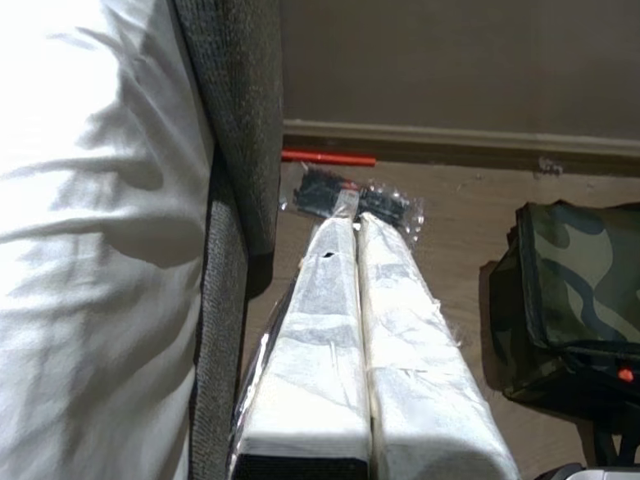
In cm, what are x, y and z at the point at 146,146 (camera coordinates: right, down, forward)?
(-10.0, -5.3, 30.3)

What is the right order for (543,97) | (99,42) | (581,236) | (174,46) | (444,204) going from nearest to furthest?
(99,42) < (174,46) < (581,236) < (543,97) < (444,204)

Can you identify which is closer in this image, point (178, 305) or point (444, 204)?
point (178, 305)

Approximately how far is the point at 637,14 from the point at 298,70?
42.8cm

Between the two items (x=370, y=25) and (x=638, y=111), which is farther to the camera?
(x=638, y=111)

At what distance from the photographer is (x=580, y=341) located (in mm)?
602

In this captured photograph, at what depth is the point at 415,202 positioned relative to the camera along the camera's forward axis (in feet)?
2.92

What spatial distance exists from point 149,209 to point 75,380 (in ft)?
0.36

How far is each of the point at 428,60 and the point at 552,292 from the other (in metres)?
0.35

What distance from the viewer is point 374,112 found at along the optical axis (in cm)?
83.8

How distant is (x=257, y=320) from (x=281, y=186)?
0.23 m

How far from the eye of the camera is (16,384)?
201mm

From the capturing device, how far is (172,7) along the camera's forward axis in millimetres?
343

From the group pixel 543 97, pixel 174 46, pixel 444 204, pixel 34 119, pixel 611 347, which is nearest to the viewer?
pixel 34 119

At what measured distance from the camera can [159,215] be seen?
312mm

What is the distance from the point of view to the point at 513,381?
721 millimetres

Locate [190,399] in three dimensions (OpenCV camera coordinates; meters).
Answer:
(-0.106, 0.129, 0.422)

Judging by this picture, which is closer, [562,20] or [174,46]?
[174,46]

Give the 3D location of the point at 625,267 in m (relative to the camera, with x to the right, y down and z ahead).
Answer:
(0.362, 0.033, 0.641)

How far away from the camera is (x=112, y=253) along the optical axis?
0.869 feet

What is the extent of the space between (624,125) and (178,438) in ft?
2.61

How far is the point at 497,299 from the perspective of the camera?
0.77 metres

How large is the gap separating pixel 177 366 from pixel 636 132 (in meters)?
0.80
